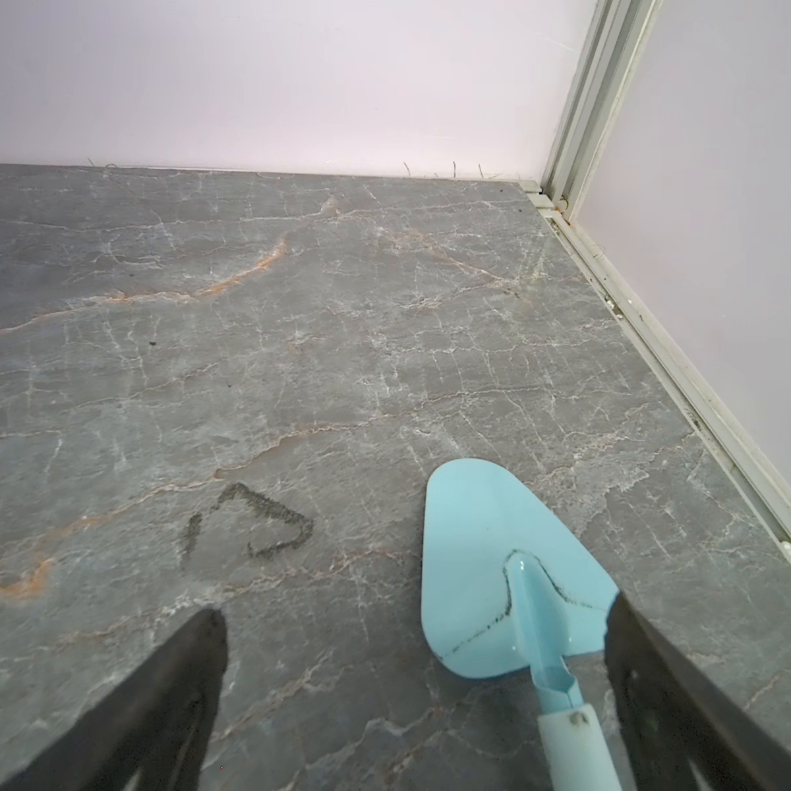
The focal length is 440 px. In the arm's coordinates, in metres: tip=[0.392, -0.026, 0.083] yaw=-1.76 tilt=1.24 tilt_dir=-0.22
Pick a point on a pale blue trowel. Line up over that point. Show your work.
Pale blue trowel: at (521, 594)
Spot straight below the gripper: (389, 708)
Error right in the picture ≈ 0.043 m
Error up in the picture ≈ 0.027 m
Picture right, in the arm's axes = (cos(yaw), sin(yaw)) = (cos(-1.76), sin(-1.76)) = (-0.188, -0.982)
Picture up, in the arm's axes = (-sin(yaw), cos(yaw)) = (0.982, -0.188)
Move = error right × picture right + error up × picture up = 0.043 × (-0.188, -0.982) + 0.027 × (0.982, -0.188) = (0.018, -0.047) m
Goal = tip + move = (0.392, -0.026) + (0.018, -0.047) = (0.410, -0.073) m
Distance to move = √(0.018² + (-0.047)²) = 0.050 m
Lined up to begin with (within 0.02 m)? 0.050 ≥ 0.02, so no
